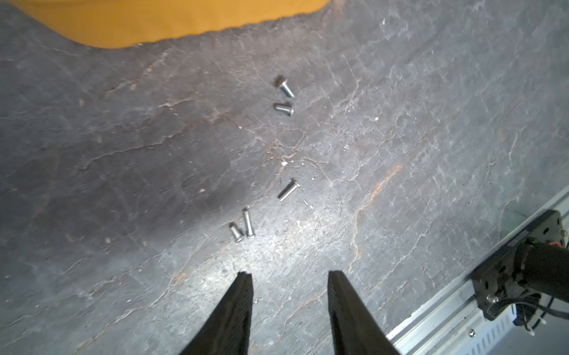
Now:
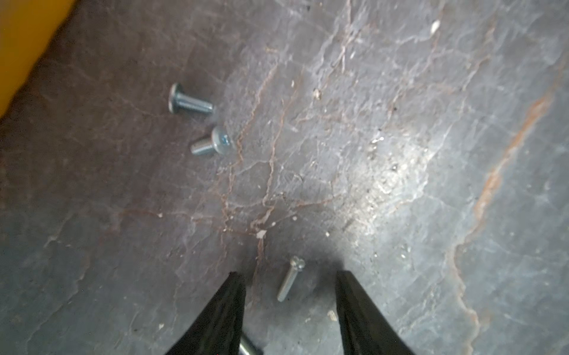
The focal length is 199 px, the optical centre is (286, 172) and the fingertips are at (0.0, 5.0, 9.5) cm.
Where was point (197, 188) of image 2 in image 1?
[266, 125]
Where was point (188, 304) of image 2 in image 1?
[226, 184]
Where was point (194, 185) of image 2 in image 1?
[265, 122]
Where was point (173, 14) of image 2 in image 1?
[293, 52]
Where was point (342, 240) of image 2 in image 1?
[317, 185]
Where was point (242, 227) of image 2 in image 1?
[277, 155]
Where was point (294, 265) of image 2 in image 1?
[297, 185]
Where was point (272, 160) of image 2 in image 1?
[304, 132]
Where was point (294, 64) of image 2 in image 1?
[328, 100]
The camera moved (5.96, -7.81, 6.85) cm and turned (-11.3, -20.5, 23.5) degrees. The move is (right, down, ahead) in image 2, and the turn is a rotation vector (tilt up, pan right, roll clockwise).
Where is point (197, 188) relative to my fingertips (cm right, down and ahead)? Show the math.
Match in image 1: (266, 125)
Lens distortion: small
Corrected for the turn = (266, 125) rotated by (11.3, 20.5, -23.5) degrees = (310, 79)
Disparity in x = 310 - 197 = 113 px
Pixels from centre = 310 - 286 = 24 px
Depth = (focal length * move right - pixels from centre * move ahead) / disparity = (199 * 5.96 - 24 * 6.85) / 113 = (1186.04 - 164.4) / 113 = 1021.64 / 113 = 9.0 cm
Right of the camera = (x - centre x) * depth / focal length = (197 - 286) * 9.0 / 199 = -4.0 cm
Down from the camera = (y - centre y) * depth / focal length = (188 - 172) * 9.0 / 199 = 0.7 cm
Offset = (right, down, depth) - fingertips = (-4.0, 0.7, 9.0) - (0.0, 5.0, 9.5) = (-4.0, -4.3, -0.5) cm
If I closed now, would that point be between the fingertips? no
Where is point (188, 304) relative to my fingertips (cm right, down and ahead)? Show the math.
Match in image 1: (226, 184)
Lens distortion: small
Corrected for the turn = (226, 184) rotated by (11.3, 20.5, -23.5) degrees = (299, 153)
Disparity in y = 153 - 304 = -151 px
Pixels from centre = 153 - 172 = -19 px
Depth = (focal length * move down - pixels from centre * move ahead) / disparity = (199 * (-7.81) - (-19) * 6.85) / (-151) = (-1554.19 - (-130.15)) / (-151) = -1424.04 / (-151) = 9.4 cm
Right of the camera ≈ -4.7 cm
Down from the camera ≈ 5.9 cm
Offset = (right, down, depth) - fingertips = (-4.7, 5.9, 9.4) - (0.0, 5.0, 9.5) = (-4.7, 0.9, -0.1) cm
If I closed now, would that point be between the fingertips? maybe
